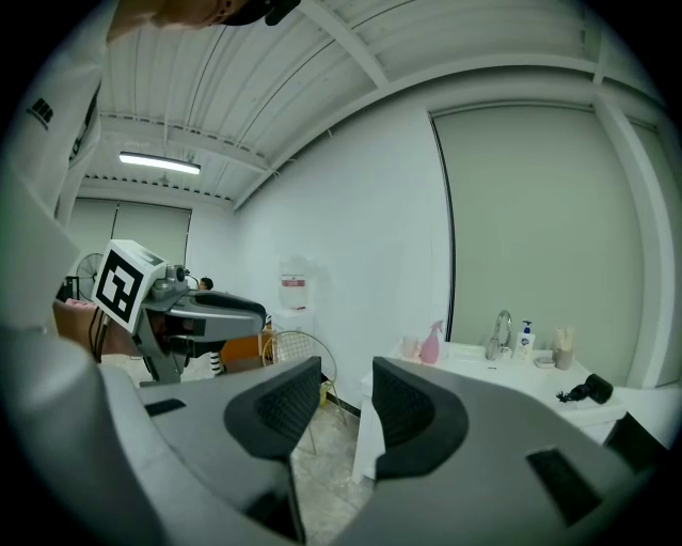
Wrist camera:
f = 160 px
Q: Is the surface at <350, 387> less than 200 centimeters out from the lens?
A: Yep
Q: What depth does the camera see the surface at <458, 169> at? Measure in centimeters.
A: 88.9
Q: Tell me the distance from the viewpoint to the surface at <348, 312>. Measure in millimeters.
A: 1245
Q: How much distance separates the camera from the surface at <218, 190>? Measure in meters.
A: 2.844
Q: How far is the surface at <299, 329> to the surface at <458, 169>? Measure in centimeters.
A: 180.9
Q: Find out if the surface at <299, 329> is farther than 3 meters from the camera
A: Nope
